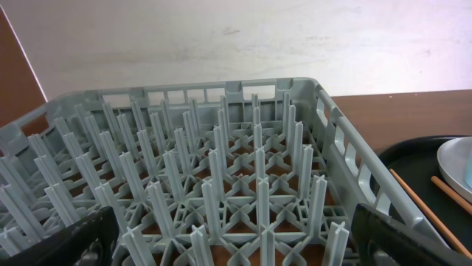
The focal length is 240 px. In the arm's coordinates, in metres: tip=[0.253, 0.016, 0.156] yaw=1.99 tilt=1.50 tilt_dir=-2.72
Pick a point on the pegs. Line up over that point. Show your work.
Pegs: pixel (263, 203)
Spot straight below the gripper: below the image
Offset right in the image ≈ 0.020 m
Offset up in the image ≈ 0.104 m
Image right, in the arm's axes = (cos(yaw), sin(yaw)) = (cos(1.99), sin(1.99)) = (-0.407, 0.913)
Image up, in the arm's axes = (-sin(yaw), cos(yaw)) = (-0.913, -0.407)
Move = offset right × image right + offset up × image up = 0.020 × (-0.407, 0.913) + 0.104 × (-0.913, -0.407) = (-0.103, -0.024) m
New position = tip + move = (0.253, 0.016) + (-0.103, -0.024) = (0.150, -0.008) m
Length of the move = √((-0.103)² + (-0.024)²) = 0.106 m
Lined up before moving (within 0.02 m)? 0.106 ≥ 0.02, so no
